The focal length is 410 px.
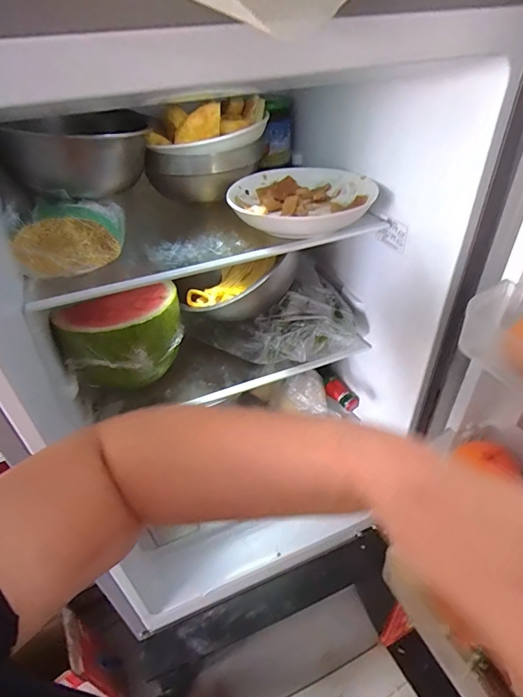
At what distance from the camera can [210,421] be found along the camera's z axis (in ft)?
0.825

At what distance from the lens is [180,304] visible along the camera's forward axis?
59.2 centimetres

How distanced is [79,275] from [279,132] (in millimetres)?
387

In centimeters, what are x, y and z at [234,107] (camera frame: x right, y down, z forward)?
(-3.6, -32.3, 55.3)

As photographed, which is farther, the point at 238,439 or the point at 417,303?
the point at 417,303

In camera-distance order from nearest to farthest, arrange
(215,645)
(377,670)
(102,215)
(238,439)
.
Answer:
(238,439) → (102,215) → (215,645) → (377,670)

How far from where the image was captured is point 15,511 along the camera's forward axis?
236 millimetres

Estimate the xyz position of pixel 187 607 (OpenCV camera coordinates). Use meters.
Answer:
(-0.125, 0.440, 0.698)

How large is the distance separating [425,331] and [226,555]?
0.507 m

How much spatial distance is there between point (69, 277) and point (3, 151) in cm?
12.8

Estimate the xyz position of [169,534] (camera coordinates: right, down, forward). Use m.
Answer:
(-0.166, 0.336, 0.743)

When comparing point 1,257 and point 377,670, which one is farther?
point 377,670

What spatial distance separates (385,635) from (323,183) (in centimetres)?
115.9

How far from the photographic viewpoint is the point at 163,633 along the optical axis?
670 mm

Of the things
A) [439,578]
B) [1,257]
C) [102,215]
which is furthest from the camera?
[102,215]

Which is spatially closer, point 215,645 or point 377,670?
point 215,645

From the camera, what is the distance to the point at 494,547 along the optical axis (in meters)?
0.157

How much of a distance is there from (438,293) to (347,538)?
506 millimetres

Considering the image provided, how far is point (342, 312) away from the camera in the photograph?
621 millimetres

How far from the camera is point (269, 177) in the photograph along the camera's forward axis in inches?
22.71

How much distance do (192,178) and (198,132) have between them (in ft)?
0.220

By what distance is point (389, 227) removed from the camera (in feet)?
1.714

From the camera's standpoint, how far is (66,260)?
0.433m
